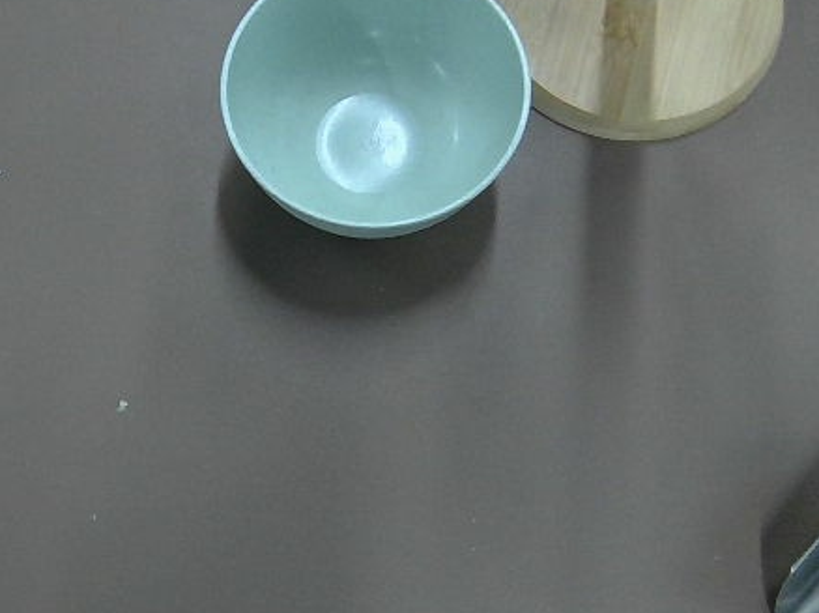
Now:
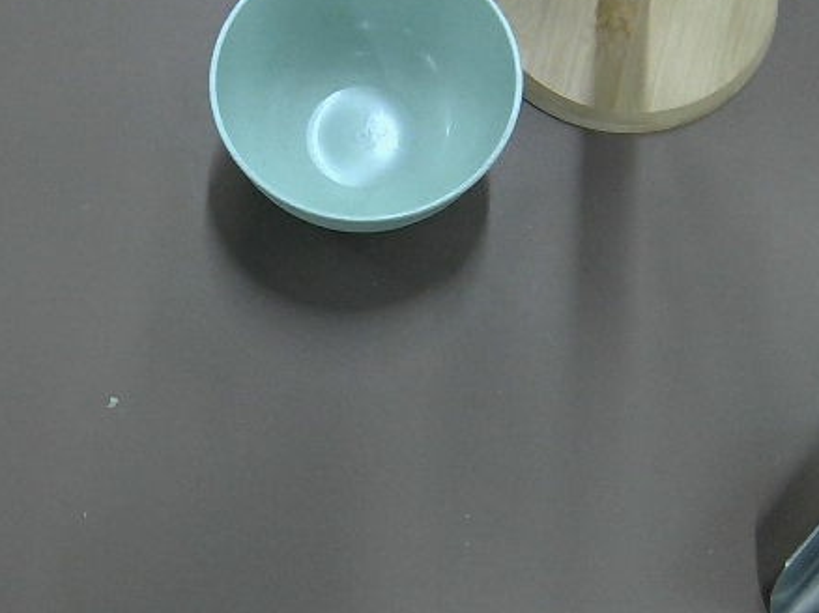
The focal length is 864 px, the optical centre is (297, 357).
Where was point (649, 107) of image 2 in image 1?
[656, 115]
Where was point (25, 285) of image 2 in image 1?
[36, 288]
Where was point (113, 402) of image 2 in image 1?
[122, 406]
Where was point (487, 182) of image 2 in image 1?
[495, 189]
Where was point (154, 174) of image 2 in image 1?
[164, 180]
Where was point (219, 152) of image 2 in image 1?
[229, 157]
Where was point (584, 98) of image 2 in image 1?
[591, 106]
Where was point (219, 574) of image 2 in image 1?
[227, 577]
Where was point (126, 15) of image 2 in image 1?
[137, 22]
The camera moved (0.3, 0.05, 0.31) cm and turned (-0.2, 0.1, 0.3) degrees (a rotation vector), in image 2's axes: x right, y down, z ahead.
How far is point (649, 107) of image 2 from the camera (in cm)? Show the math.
Match in image 1: (656, 115)
Lens distortion: small
Corrected for the turn = (656, 115) rotated by (0.2, -0.1, -0.3) degrees = (653, 110)
Shift in x = 653 − 649 = 4 px, too small to triangulate
Estimated depth ≈ 41.3 cm
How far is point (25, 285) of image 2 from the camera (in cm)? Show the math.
Match in image 1: (36, 288)
Lens distortion: small
Corrected for the turn = (36, 288) rotated by (0.2, -0.1, -0.3) degrees = (34, 286)
Shift in x = 34 − 25 = 9 px, too small to triangulate
Estimated depth ≈ 41.7 cm
